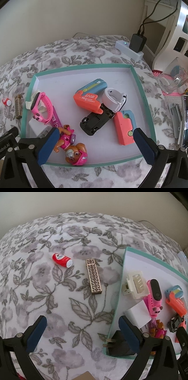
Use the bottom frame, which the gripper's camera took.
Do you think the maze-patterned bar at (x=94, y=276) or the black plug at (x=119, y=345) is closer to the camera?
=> The black plug.
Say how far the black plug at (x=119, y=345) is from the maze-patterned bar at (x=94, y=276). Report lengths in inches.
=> Roughly 5.3 inches in a straight line.
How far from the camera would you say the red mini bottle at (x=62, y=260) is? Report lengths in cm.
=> It's 19.3 centimetres away.
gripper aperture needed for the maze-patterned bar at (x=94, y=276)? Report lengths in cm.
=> 2.1 centimetres wide.
